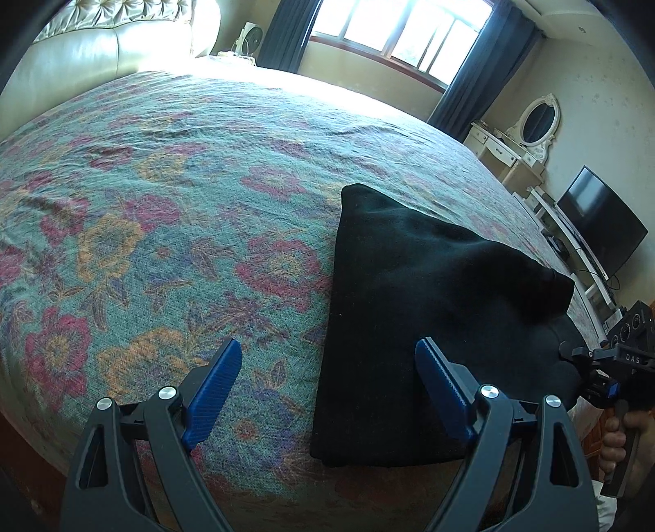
Between point x=259, y=169 and point x=419, y=113, the greater distance from the camera belongs to point x=419, y=113.
Weighing point x=217, y=201 against point x=134, y=224 for camera distance, the nearer is point x=134, y=224.
The photo places point x=271, y=420 at a depth of 4.9 inches.
Point x=200, y=266 appears at a camera distance of 6.9 inches.
Point x=247, y=286 is at a depth of 7.0 inches.
